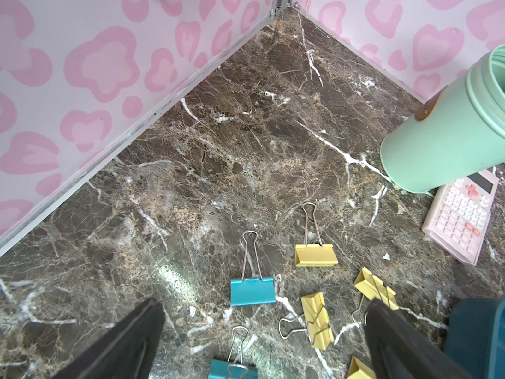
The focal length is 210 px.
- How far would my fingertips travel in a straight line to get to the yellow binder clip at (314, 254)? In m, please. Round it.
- ~0.19 m.
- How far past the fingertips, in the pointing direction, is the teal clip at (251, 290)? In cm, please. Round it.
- ~11 cm.
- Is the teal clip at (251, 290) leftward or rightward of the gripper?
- Left.
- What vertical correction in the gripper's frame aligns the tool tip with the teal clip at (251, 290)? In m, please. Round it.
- 0.12 m down.
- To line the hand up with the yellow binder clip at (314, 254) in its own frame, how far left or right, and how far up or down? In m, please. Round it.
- 0.07 m to the right, 0.10 m down.
